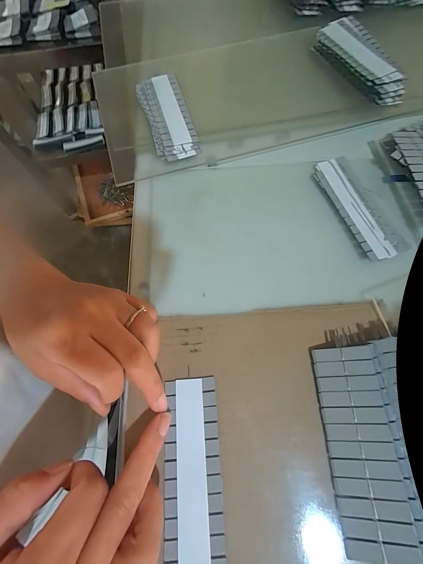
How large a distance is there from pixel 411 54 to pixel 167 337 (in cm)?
66.2

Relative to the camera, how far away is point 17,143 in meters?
0.76

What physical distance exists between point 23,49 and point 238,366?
2.796ft

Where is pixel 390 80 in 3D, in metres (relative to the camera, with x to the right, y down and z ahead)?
(0.208, -0.234, 0.280)

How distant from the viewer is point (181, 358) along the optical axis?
0.20 metres

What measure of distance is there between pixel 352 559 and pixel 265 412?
0.09 meters

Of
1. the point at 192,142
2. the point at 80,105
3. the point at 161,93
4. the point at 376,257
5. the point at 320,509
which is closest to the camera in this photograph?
the point at 320,509

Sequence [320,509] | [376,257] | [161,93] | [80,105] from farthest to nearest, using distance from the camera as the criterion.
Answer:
1. [80,105]
2. [161,93]
3. [376,257]
4. [320,509]

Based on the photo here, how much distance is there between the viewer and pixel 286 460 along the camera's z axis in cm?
17.3

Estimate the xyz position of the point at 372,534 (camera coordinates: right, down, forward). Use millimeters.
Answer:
(102, 160, 152)

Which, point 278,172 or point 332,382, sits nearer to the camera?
point 332,382

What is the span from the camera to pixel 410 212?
250 mm

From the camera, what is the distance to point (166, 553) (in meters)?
0.15

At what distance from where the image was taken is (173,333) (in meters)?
0.21

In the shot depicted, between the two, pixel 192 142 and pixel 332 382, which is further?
pixel 192 142

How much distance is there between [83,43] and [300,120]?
61.3 cm

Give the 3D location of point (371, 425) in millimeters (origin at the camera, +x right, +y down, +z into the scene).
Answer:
(113, 101, 169)

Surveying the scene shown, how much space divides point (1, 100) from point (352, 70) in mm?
1149

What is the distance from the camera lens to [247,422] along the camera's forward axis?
18.4cm

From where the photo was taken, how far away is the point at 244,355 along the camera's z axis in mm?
202

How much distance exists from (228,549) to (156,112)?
0.40m

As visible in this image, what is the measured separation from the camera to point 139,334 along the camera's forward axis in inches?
6.88

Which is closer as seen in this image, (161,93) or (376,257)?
(376,257)
